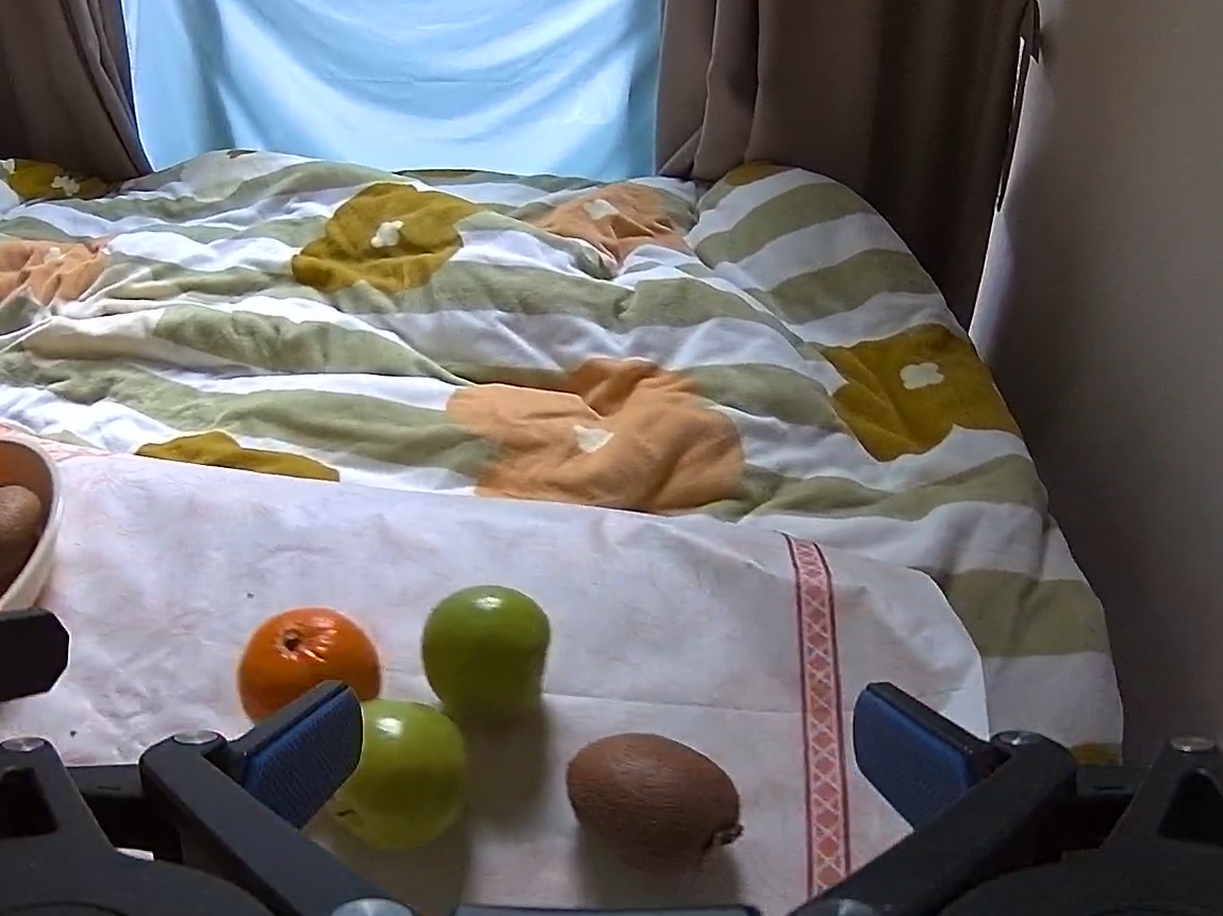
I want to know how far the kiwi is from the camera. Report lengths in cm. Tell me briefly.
25.2 centimeters, roughly.
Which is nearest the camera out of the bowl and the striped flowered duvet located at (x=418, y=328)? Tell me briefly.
The bowl, I think.
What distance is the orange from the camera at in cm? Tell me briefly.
It's roughly 28.3 centimeters from the lens.
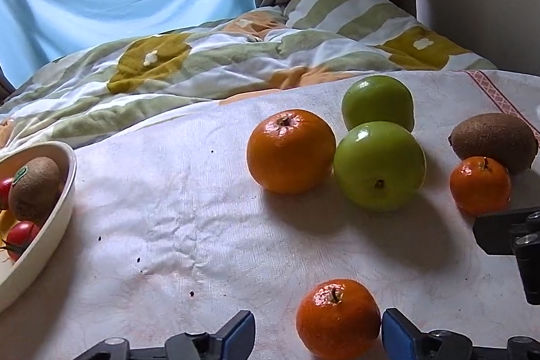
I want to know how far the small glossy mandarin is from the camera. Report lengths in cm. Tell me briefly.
14.1 centimeters, roughly.
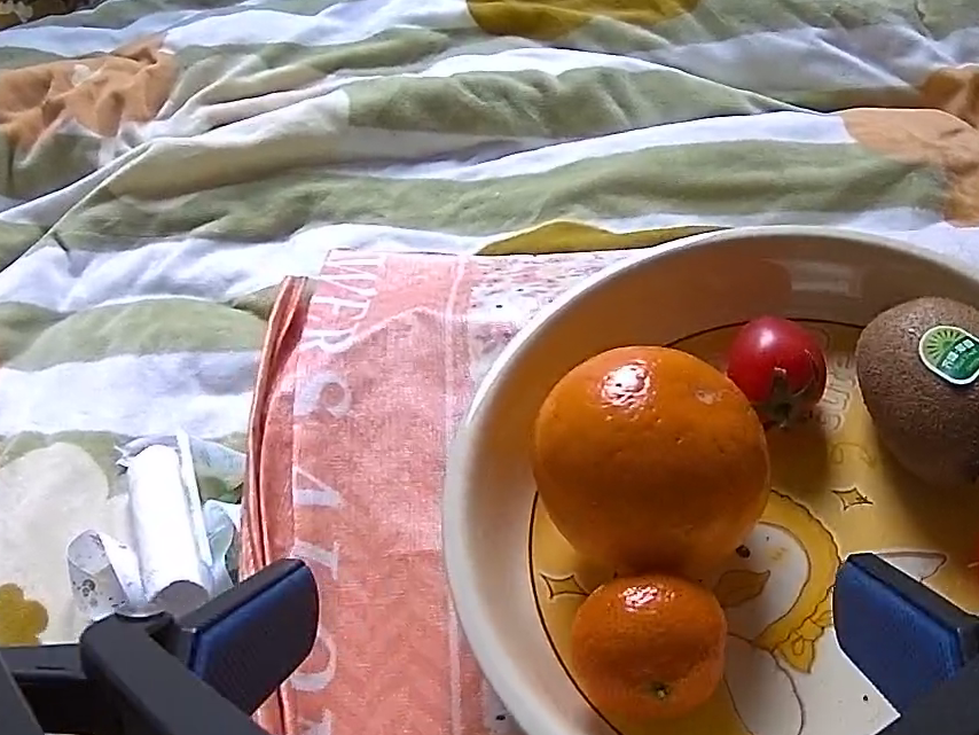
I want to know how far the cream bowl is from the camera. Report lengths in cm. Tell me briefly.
23.8 centimeters, roughly.
